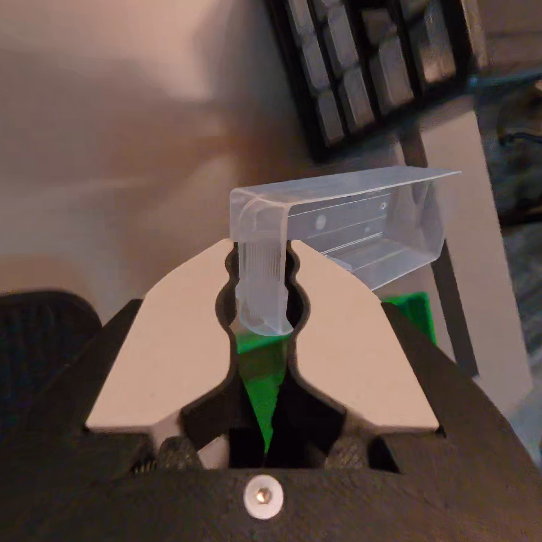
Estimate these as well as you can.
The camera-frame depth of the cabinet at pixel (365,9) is 31.8 centimeters.
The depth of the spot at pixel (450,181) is 55.0 centimeters.
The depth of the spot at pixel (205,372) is 7.4 centimeters.
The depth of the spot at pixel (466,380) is 7.4 centimeters.
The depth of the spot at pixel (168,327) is 8.5 centimeters.
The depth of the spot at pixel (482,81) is 24.6 centimeters.
